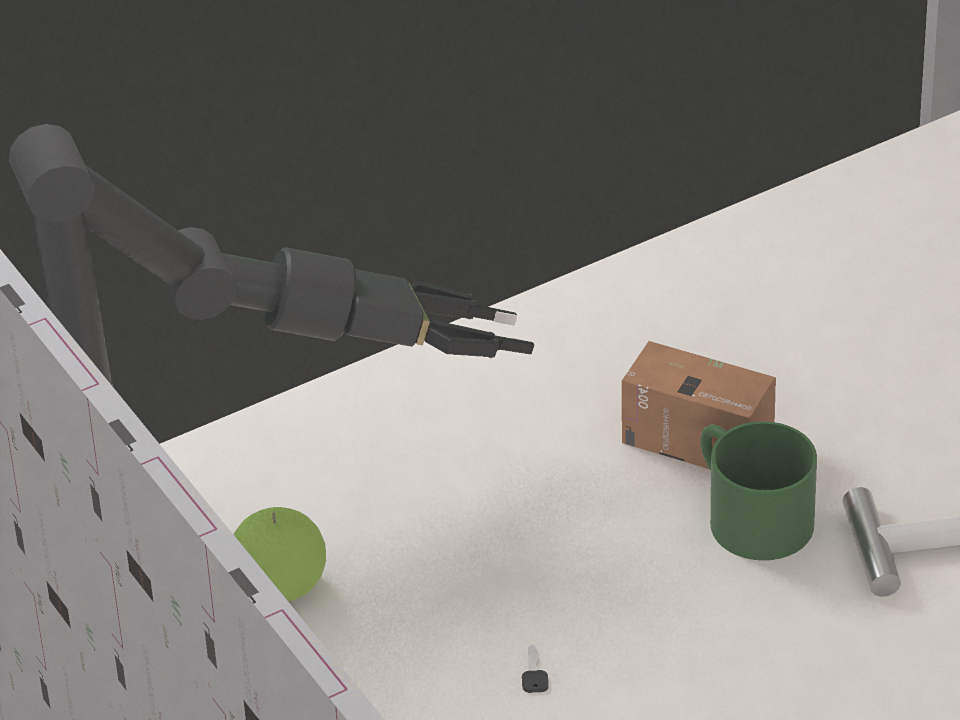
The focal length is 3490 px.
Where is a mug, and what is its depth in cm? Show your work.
Location: (761, 488)
Edge pixels: (756, 422), (767, 559)
Size in pixels = sqrt((767 - 756)^2 + (559 - 422)^2) = 137 px
Physical size ≈ 12.0 cm
Distance from the camera = focal length * physical size / size in pixels = 3490 * 12.0 / 137 = 305.7 cm
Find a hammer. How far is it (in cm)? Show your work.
Location: (891, 539)
Edge pixels: (857, 546), (949, 517)
Size in pixels = sqrt((949 - 857)^2 + (546 - 517)^2) = 96 px
Physical size ≈ 8.6 cm
Distance from the camera = focal length * physical size / size in pixels = 3490 * 8.6 / 96 = 312.6 cm
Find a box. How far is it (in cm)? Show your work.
Location: (688, 401)
Edge pixels: (621, 388), (744, 423)
Size in pixels = sqrt((744 - 621)^2 + (423 - 388)^2) = 128 px
Physical size ≈ 11.7 cm
Distance from the camera = focal length * physical size / size in pixels = 3490 * 11.7 / 128 = 319.0 cm
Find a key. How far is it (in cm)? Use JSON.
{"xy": [534, 675], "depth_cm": 292.1}
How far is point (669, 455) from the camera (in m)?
3.12
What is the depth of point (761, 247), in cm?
334.6
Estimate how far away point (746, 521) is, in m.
3.00
